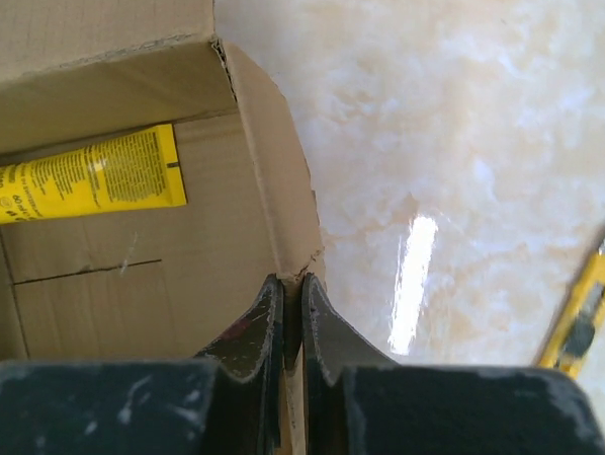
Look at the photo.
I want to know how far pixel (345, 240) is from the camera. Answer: 253 mm
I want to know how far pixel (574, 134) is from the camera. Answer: 243 mm
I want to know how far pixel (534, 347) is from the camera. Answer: 256 mm
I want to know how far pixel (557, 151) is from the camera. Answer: 244 mm
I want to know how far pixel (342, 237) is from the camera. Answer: 253 mm
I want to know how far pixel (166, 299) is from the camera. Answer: 244 mm
